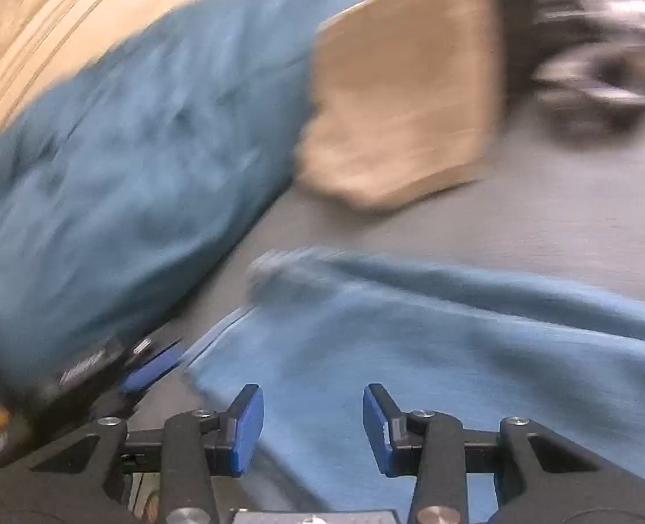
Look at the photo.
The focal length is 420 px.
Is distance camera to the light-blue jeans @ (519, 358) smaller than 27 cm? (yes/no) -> yes
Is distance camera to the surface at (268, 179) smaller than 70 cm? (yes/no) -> yes
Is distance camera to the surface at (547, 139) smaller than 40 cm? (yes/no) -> yes
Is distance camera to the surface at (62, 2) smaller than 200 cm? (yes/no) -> yes
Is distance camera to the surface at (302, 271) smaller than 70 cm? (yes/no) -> yes
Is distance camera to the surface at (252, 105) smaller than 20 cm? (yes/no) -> no
